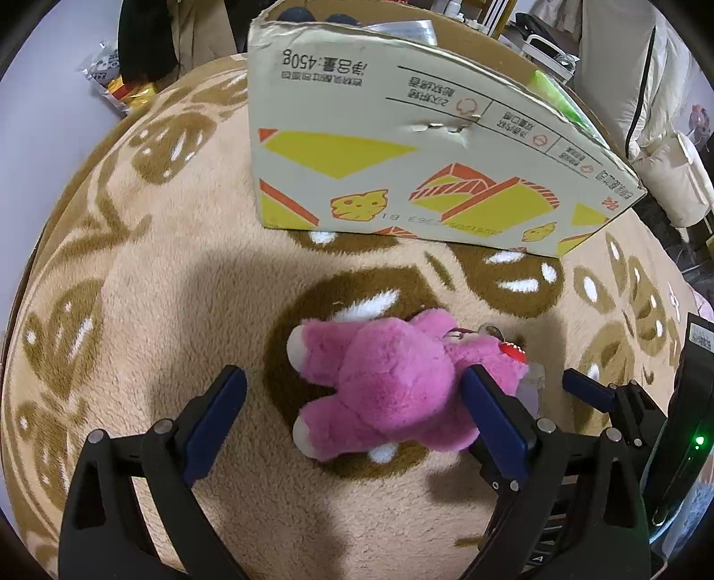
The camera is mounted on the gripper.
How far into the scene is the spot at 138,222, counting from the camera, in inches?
The distance between the lens and the spot at 138,222 is 5.7 in.
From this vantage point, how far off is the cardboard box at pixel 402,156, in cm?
The camera sees the cardboard box at pixel 402,156 at a depth of 10.0 cm.
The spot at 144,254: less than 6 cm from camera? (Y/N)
N.
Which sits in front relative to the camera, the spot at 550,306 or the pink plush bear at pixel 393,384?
Between the spot at 550,306 and the pink plush bear at pixel 393,384, the one closer to the camera is the pink plush bear at pixel 393,384.
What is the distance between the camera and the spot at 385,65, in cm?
The camera is separated from the spot at 385,65 by 6.1 cm.
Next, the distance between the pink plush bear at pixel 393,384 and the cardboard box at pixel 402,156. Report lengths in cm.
From the pink plush bear at pixel 393,384 to the cardboard box at pixel 402,156 it is 8.9 cm.
